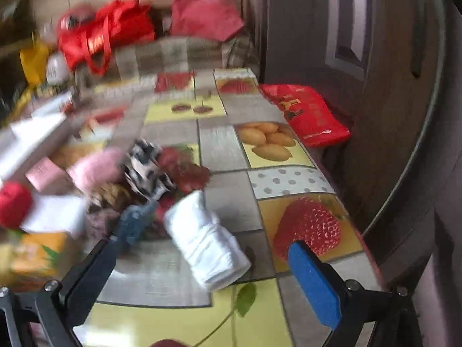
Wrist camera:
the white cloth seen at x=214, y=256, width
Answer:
Approximately 4.1 centimeters.
